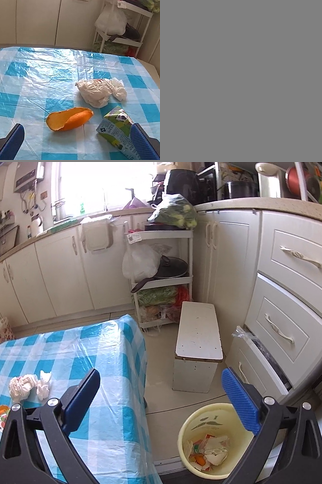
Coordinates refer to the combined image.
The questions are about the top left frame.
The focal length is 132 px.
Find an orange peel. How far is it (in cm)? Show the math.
Pixel: (69, 121)
Edge pixels: (67, 109), (72, 129)
Span in the image = sqrt((72 - 67)**2 + (129 - 109)**2) = 21 px
Actual span ~ 3.5 cm
Depth = focal length * actual span / span in the image = 132 * 3.5 / 21 = 22.0 cm
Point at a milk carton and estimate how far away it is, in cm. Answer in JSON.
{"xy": [117, 135], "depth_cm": 19.7}
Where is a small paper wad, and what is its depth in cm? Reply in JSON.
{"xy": [118, 89], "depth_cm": 29.5}
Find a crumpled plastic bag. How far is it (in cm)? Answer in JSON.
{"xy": [95, 92], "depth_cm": 25.2}
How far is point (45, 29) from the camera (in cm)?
104.2
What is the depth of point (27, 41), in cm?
109.8
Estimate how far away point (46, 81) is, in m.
0.295
